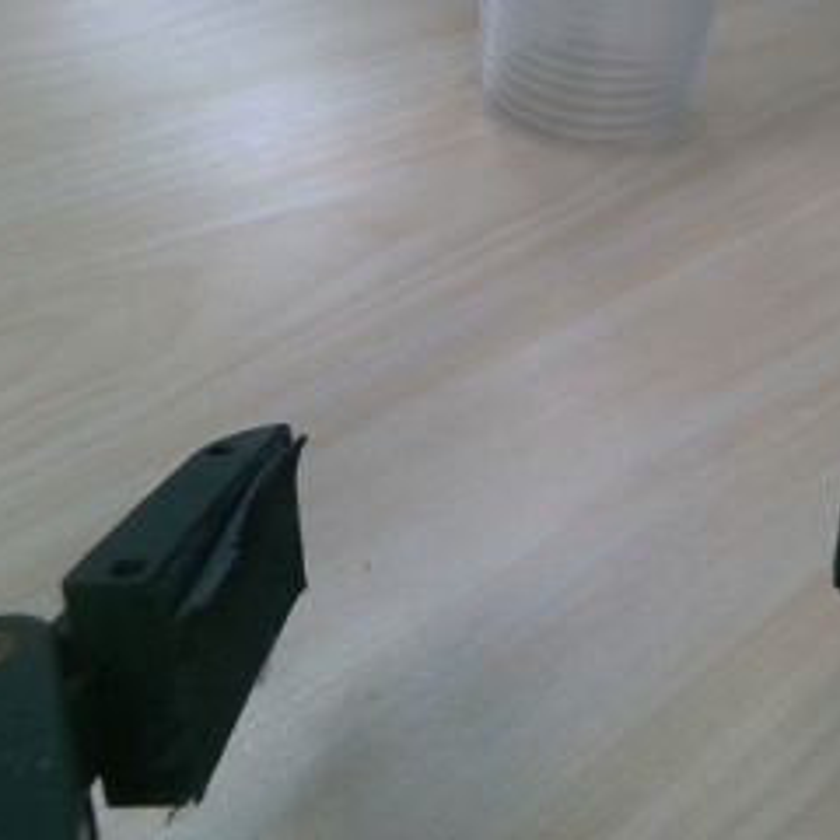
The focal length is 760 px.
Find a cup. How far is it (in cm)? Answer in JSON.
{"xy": [593, 61], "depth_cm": 21.6}
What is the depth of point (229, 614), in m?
0.077
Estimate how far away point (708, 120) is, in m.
0.253
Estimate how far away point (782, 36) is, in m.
0.291
